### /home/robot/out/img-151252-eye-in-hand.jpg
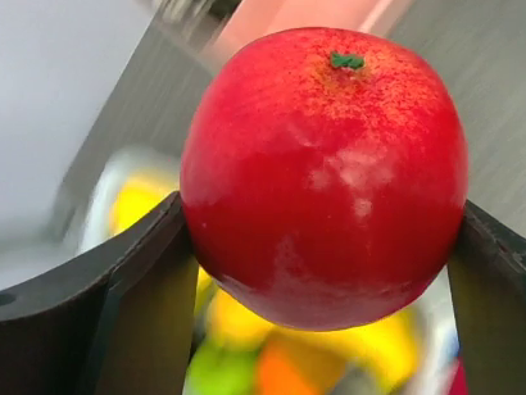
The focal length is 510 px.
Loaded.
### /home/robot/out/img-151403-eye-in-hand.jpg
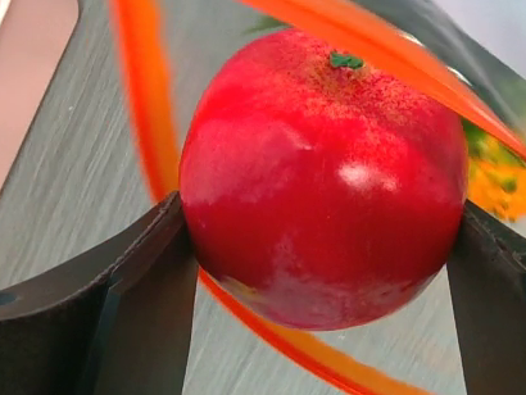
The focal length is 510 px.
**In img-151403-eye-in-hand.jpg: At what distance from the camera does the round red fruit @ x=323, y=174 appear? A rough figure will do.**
The camera is 0.10 metres from the round red fruit @ x=323, y=174.

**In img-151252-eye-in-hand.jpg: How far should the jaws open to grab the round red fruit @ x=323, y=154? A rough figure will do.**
0.07 metres

